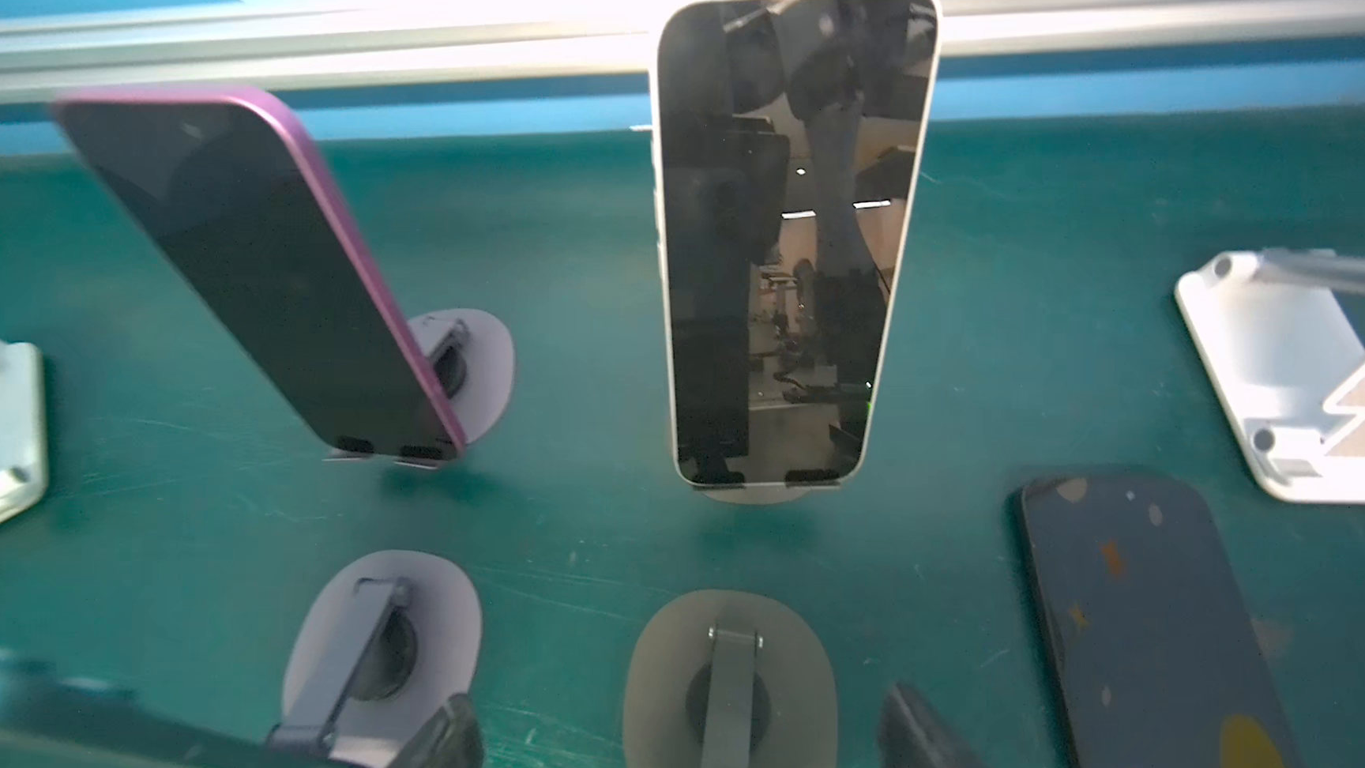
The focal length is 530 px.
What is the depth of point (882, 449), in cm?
24.8
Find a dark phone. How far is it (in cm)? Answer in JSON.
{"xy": [1177, 701], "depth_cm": 19.2}
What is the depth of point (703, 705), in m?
0.208
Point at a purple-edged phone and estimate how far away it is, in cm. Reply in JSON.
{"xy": [257, 274], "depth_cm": 17.4}
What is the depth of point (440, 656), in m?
0.226
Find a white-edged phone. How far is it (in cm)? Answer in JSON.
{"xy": [791, 242], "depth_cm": 15.9}
